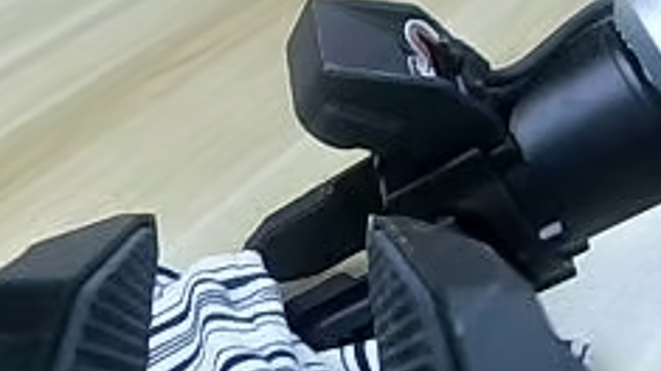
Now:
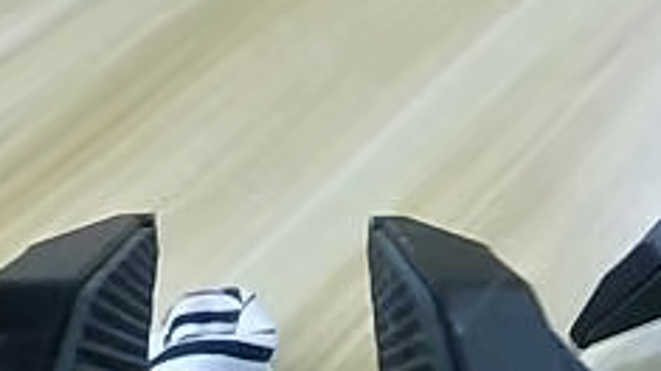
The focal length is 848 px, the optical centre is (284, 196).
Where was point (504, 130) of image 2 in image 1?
hidden
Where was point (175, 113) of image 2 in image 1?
[49, 187]
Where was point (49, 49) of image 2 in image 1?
out of view
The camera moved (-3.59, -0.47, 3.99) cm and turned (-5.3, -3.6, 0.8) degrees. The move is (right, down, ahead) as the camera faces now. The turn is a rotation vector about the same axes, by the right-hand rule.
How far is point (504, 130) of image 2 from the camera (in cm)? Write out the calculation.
Same point in image 1: hidden, so can't triangulate
Depth ≈ 28.0 cm
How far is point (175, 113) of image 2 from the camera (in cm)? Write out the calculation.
Same point in image 1: (49, 187)
Lens distortion: small
With the camera's turn undone = (49, 187) rotated by (5.3, 3.6, -0.8) degrees = (104, 112)
Shift in x = 104 - 175 = -71 px
Pixels from centre = 104 - 284 = -180 px
Depth = (focal length · move right - pixels from centre · move ahead) / shift = (848 · (-3.59) - (-180) · 3.99) / (-71) = (-3044.32 - (-718.2)) / (-71) = -2326.12 / (-71) = 32.8 cm
